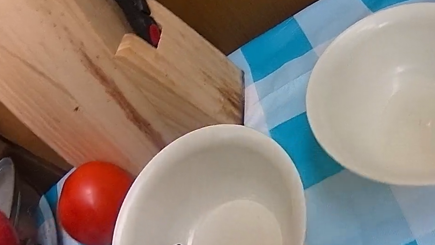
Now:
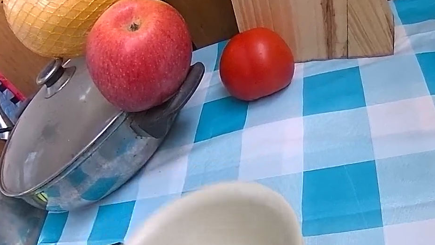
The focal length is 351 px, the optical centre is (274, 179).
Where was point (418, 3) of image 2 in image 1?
[271, 41]
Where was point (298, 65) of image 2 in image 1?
hidden
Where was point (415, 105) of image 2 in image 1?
hidden
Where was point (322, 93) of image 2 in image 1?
hidden
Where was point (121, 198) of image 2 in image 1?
out of view
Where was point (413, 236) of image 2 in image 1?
out of view
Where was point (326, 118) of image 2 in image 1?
out of view
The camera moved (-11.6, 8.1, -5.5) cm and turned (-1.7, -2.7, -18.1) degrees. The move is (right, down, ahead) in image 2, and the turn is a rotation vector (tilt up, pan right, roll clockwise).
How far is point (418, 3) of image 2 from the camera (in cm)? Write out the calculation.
In image 1: (271, 41)
Lens distortion: too large to triangulate
Depth ~ 34.3 cm
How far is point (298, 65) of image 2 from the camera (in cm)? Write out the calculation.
In image 1: hidden, so can't triangulate
Depth ~ 35.4 cm
